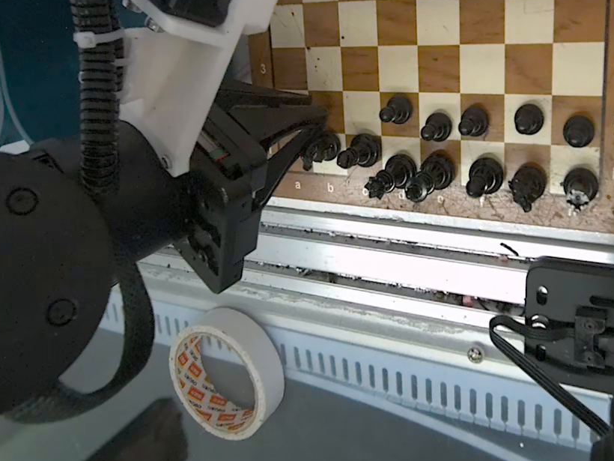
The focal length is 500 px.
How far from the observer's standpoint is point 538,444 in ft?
1.066

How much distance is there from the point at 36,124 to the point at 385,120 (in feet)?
0.875

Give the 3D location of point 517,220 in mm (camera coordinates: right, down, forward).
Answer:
(119, -5, 270)

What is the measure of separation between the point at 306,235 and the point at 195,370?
159 mm

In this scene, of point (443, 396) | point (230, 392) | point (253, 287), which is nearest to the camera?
point (443, 396)

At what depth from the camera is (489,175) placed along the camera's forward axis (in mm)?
260

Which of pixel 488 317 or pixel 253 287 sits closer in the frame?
pixel 488 317

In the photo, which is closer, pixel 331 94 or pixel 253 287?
pixel 331 94

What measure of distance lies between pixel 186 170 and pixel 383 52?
13.0 centimetres

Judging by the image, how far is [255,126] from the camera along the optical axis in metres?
0.252

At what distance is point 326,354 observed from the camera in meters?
0.403

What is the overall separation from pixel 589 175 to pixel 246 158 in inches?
6.70

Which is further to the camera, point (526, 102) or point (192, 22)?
point (526, 102)

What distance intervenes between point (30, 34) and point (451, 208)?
32.6 cm

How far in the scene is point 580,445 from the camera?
1.009 feet

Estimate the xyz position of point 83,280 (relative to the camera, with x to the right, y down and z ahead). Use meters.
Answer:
(-0.055, 0.010, 0.152)

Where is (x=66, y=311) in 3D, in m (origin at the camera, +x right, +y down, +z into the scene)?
(-0.058, 0.017, 0.152)

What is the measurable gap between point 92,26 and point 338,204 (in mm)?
206

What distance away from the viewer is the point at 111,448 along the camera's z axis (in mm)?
94

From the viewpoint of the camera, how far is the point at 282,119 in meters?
0.270

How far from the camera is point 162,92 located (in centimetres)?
21.9

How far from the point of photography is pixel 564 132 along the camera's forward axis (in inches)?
9.13

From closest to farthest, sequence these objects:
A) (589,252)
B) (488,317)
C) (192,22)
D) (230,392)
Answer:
(192,22) < (589,252) < (488,317) < (230,392)
